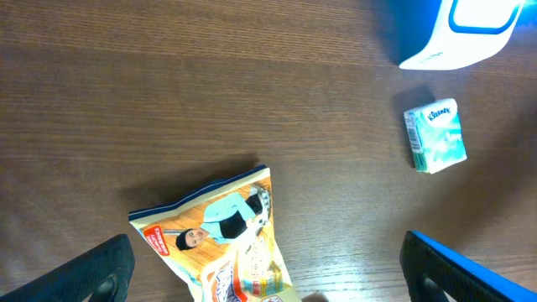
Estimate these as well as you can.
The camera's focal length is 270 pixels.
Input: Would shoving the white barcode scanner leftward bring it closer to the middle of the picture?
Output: yes
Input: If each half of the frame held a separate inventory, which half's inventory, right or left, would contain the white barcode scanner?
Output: right
